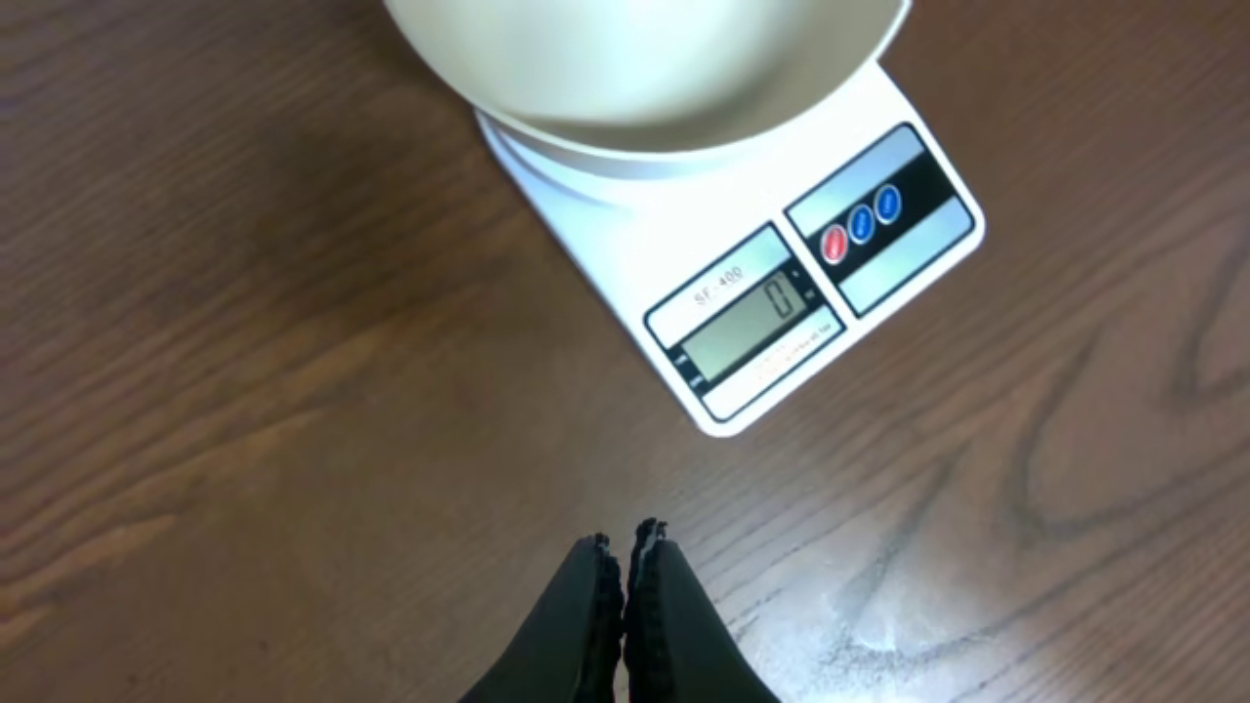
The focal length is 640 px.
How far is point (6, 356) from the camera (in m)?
0.27
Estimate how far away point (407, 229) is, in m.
0.28
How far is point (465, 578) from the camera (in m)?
0.26
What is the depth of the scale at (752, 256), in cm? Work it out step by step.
Physical size ~ 15.2 cm
Edge pixels: (594, 285), (882, 69)
Apparent size = sqrt((882 - 594)**2 + (285 - 69)**2) = 360 px
Depth = focal length * physical size / apparent size = 640 * 15.2 / 360 = 27.0 cm
